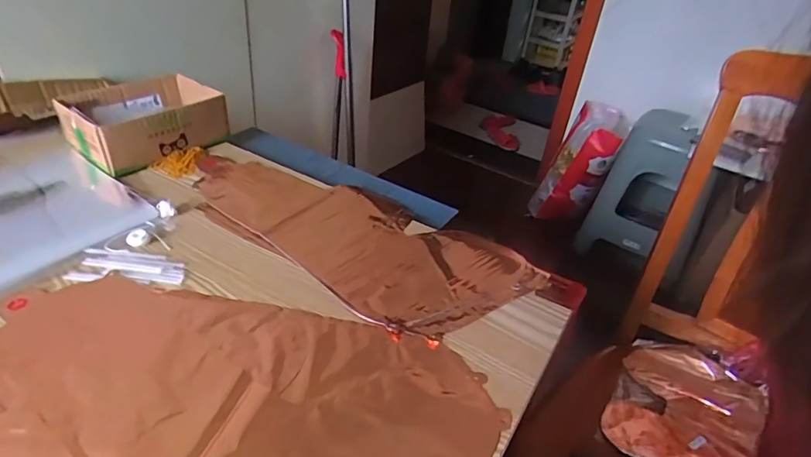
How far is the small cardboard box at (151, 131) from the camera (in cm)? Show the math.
Opposite edges: (64, 138), (227, 105)
Physical size ≈ 23.4 cm
Size in pixels = √((227 - 64)² + (138 - 105)²) = 166 px
Focal length ≈ 500 px
Depth = focal length × physical size / size in pixels = 500 × 23.4 / 166 = 70.5 cm
